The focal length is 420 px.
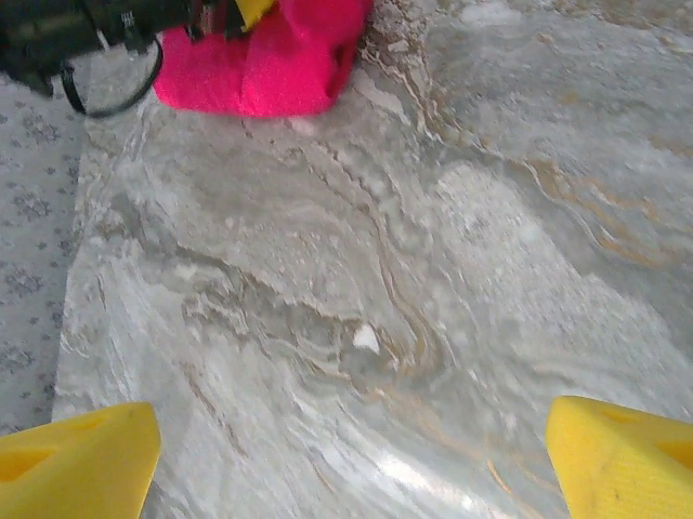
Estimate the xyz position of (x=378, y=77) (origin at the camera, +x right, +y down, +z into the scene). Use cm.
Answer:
(2.2, -13.0, 29.9)

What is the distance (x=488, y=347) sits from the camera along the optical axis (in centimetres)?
24.2

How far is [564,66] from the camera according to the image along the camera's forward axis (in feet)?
0.74

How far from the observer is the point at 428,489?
25.8 cm

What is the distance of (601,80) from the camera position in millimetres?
215

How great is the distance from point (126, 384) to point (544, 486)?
0.45 meters

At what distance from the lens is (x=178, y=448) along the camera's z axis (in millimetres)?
417

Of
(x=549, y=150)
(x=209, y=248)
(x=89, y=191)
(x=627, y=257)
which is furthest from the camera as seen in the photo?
(x=89, y=191)

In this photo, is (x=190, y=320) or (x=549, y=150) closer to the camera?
(x=549, y=150)

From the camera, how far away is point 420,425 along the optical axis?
26.4cm

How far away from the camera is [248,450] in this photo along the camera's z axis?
356mm

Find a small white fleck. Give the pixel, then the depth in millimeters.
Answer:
[366, 338], 292 millimeters

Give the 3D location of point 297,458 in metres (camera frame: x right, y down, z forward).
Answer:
(-0.039, 0.153, 0.323)

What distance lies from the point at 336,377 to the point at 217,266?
0.545 feet

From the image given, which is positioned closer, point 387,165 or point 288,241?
point 387,165

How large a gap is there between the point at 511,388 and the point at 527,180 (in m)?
0.12

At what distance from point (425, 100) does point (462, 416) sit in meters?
0.20

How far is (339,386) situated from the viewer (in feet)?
0.99
